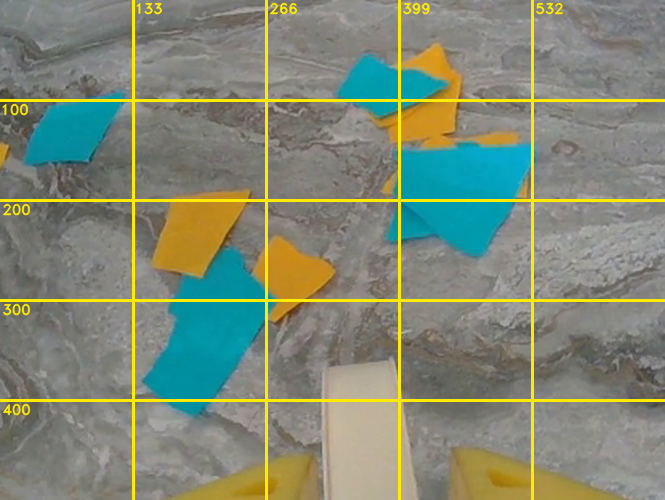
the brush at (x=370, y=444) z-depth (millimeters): 156
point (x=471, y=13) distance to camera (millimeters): 422
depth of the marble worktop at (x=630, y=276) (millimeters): 306
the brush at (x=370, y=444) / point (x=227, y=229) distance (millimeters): 236
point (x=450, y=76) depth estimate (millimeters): 391
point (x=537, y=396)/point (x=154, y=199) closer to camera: point (x=537, y=396)
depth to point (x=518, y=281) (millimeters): 318
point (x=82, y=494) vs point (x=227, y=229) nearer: point (x=82, y=494)
